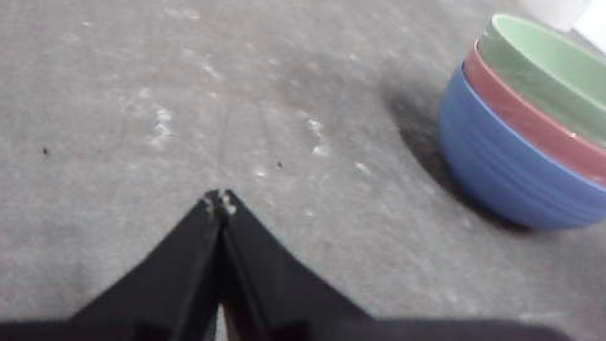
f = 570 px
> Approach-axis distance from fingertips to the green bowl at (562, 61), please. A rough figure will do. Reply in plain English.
That'd be 32 cm.
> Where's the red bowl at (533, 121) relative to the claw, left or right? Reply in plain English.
Right, as far as I can tell.
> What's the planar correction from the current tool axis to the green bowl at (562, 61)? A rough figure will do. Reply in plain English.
It's 27 cm to the right and 7 cm down.
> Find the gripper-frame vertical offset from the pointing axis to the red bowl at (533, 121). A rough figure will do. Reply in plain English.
In the gripper's own frame, the vertical correction needed to align with the red bowl at (533, 121) is 7 cm down.
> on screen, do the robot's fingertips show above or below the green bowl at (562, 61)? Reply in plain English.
In the photo, the robot's fingertips are below the green bowl at (562, 61).
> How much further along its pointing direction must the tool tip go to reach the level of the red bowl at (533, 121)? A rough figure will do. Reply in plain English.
Roughly 21 cm.
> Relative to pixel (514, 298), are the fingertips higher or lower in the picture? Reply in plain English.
The fingertips are higher in the picture.
